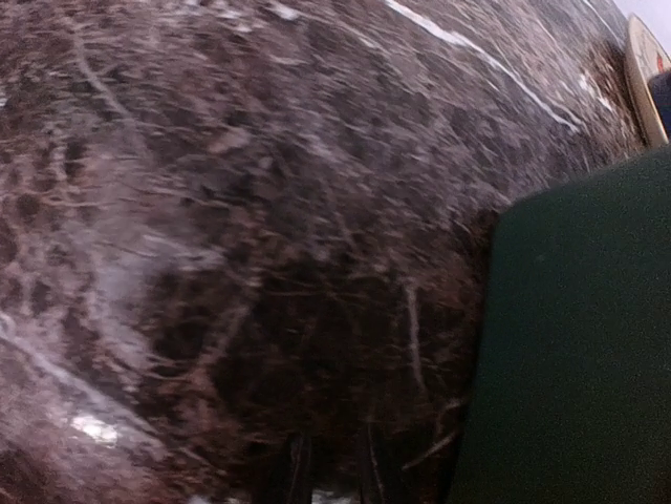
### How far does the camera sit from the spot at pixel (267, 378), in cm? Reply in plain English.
The spot at pixel (267, 378) has a depth from the camera of 9.5 centimeters.

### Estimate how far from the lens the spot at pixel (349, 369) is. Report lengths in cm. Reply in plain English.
Looking through the camera, the spot at pixel (349, 369) is about 10.3 centimeters away.

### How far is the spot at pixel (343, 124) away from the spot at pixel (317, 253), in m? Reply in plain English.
The 3D distance between the spot at pixel (343, 124) and the spot at pixel (317, 253) comes to 0.043 meters.

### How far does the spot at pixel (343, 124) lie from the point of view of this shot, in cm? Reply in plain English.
Looking through the camera, the spot at pixel (343, 124) is about 11.0 centimeters away.

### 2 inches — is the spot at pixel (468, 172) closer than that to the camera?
no

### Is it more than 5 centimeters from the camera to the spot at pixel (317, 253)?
yes

